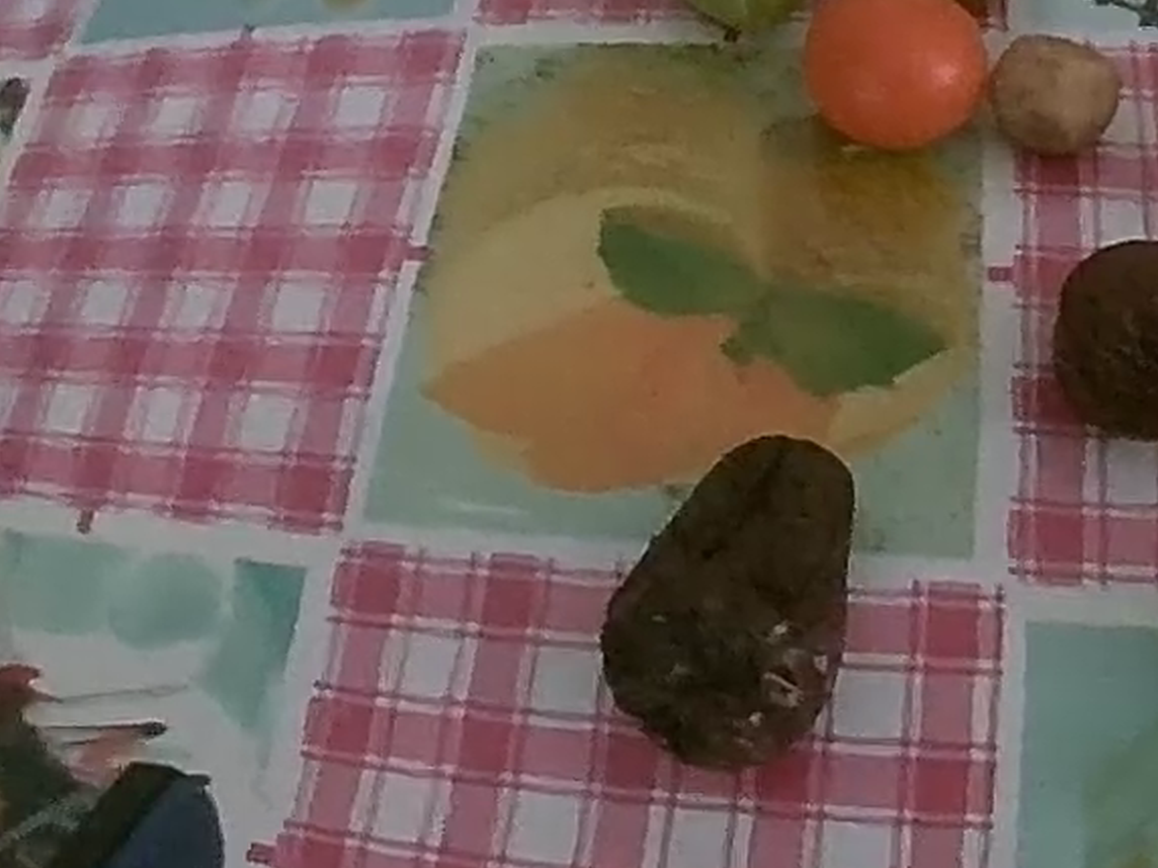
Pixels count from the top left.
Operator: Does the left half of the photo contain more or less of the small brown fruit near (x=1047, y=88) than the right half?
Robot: Less
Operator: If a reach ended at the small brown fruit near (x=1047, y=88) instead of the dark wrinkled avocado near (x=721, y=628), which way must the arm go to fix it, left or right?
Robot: Left
